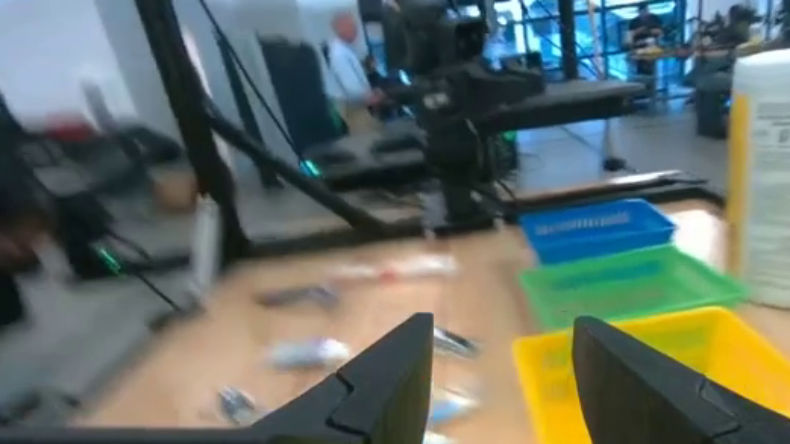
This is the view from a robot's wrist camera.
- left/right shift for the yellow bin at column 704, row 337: Right 15.6 cm
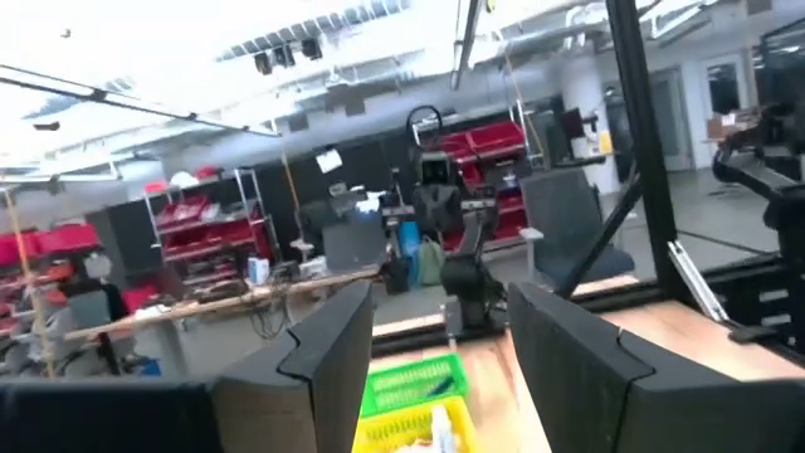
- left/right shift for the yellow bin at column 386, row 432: Left 3.4 cm
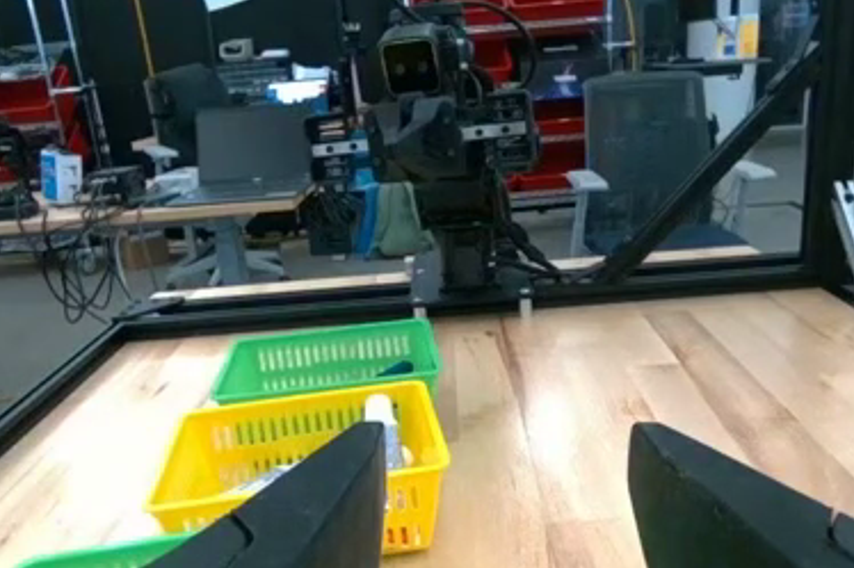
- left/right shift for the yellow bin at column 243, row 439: Left 13.7 cm
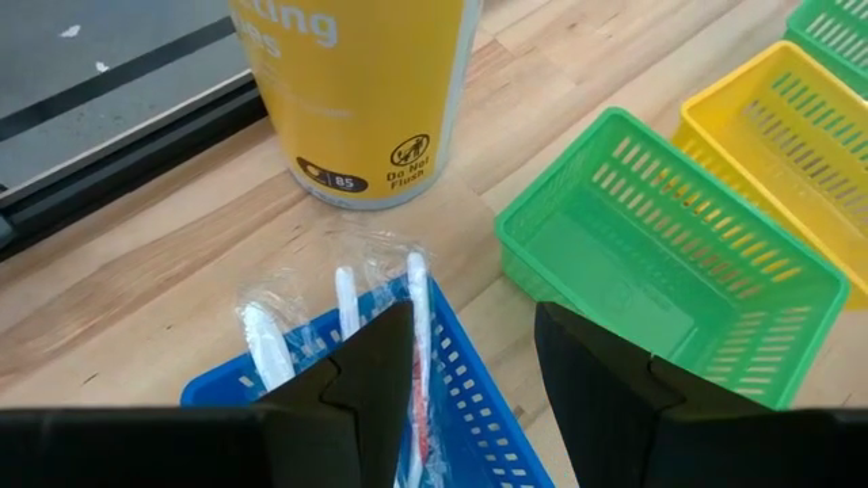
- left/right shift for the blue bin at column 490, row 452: Right 1.3 cm
